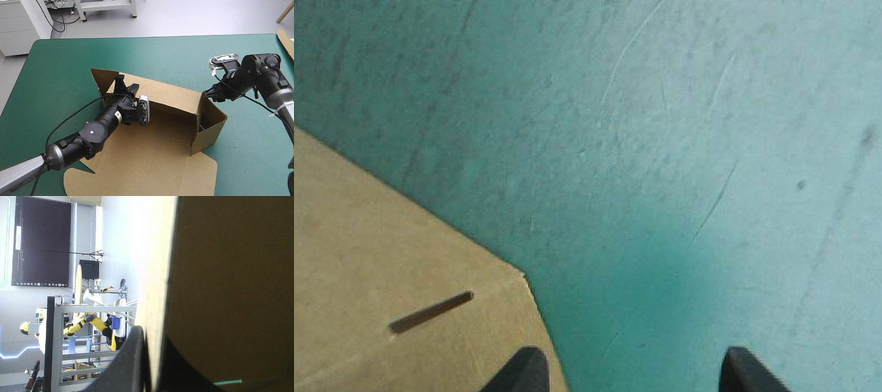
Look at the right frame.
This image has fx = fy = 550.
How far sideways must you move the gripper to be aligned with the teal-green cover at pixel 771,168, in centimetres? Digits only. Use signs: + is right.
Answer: 7
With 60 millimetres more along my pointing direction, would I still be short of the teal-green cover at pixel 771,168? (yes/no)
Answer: Yes.
